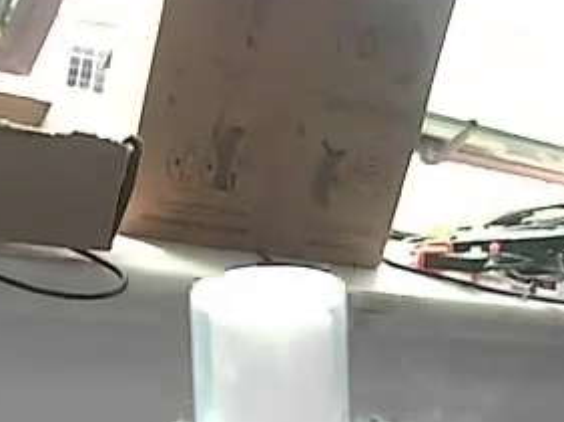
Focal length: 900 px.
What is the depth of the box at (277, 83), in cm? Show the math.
Real size ≈ 20.9 cm
Opposite edges: (123, 42), (419, 122)
Size in the image = √((419 - 123)² + (122 - 42)²) = 307 px
Distance from the camera = focal length × real size / size in the image = 900 × 20.9 / 307 = 61.3 cm
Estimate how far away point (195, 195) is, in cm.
57.5
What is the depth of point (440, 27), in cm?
62.3
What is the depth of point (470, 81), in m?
1.489
